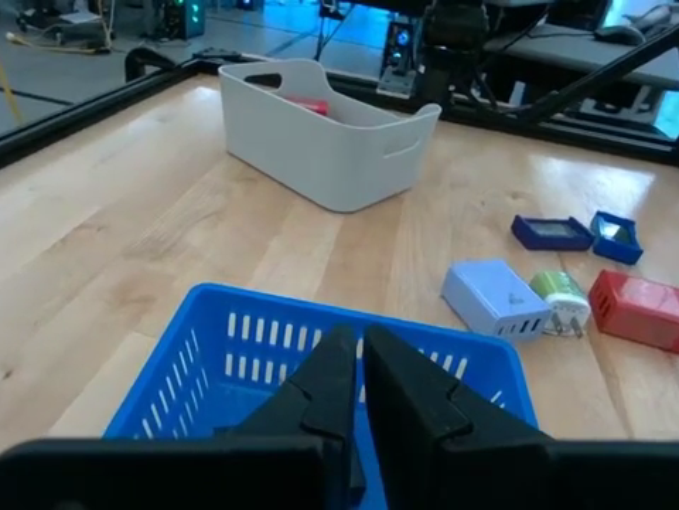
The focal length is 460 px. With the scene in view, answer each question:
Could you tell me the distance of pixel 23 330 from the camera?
253mm

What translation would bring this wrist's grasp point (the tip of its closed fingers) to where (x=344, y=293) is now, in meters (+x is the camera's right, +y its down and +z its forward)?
(-0.001, 0.008, 0.220)

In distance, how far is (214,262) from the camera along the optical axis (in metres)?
0.335

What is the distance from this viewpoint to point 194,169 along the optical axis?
17.70 inches

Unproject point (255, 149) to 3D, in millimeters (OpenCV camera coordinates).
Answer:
(-85, -105, 454)

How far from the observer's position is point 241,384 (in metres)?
0.244

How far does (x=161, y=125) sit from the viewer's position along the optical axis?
529 mm

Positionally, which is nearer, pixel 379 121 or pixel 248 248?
pixel 248 248

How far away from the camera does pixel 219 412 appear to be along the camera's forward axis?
23.1 cm

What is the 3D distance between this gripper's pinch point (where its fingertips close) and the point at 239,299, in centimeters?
12.8

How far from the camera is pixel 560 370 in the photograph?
0.302 meters

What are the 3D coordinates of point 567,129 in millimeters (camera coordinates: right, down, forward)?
(341, -187, 703)

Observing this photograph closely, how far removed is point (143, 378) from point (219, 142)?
0.392 m

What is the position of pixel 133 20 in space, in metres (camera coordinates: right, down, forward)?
(-2.074, -2.356, 4.486)

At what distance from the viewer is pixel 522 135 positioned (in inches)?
28.03

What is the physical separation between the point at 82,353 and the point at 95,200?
0.575ft

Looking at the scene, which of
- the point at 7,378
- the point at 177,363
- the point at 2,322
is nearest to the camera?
the point at 177,363

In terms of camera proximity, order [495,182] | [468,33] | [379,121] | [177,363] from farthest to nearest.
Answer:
[468,33], [495,182], [379,121], [177,363]

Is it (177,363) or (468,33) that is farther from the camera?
(468,33)

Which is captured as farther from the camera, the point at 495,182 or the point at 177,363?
the point at 495,182

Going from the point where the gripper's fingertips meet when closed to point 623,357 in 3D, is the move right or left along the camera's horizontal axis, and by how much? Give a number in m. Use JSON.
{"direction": "right", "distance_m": 0.189}

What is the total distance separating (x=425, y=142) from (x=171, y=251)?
257mm

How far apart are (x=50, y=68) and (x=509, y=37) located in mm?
3619

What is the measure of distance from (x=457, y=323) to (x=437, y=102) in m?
0.472

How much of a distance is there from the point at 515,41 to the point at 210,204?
2.861 feet

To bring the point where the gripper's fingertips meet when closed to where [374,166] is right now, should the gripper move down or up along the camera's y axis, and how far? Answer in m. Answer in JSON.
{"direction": "up", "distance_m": 0.097}

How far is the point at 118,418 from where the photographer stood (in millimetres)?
154
